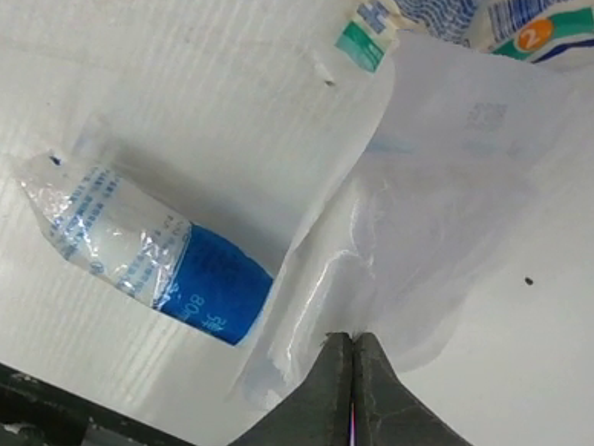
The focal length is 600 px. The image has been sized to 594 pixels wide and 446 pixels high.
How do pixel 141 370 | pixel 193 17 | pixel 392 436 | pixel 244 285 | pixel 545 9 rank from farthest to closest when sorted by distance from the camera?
1. pixel 141 370
2. pixel 244 285
3. pixel 193 17
4. pixel 545 9
5. pixel 392 436

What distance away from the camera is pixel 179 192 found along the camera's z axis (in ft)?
0.734

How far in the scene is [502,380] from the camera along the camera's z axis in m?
0.254

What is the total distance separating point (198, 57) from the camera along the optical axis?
0.195 m

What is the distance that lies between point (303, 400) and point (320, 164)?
0.400 ft

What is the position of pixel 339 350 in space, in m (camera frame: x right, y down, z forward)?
(0.009, 0.027, 0.125)

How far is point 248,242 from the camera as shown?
23.2cm

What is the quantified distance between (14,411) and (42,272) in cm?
11.6

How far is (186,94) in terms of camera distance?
0.664 feet

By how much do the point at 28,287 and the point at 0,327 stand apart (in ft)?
0.108

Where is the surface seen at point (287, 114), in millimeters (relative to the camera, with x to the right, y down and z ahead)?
(-3, -35, 201)

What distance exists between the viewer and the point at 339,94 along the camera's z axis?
19.4 centimetres

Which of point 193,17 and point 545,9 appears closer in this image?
point 545,9

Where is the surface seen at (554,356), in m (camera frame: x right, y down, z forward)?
(0.110, 0.057, 0.242)

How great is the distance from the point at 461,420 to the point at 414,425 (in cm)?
20.8

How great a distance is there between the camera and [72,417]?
337 mm

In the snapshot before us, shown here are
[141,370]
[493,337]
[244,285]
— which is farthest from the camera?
[141,370]

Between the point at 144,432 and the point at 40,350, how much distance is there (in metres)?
0.078

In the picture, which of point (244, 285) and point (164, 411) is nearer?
point (244, 285)

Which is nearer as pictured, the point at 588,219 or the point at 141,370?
the point at 588,219

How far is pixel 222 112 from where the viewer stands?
0.669 ft

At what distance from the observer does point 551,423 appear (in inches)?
10.44

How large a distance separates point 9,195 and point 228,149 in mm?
88
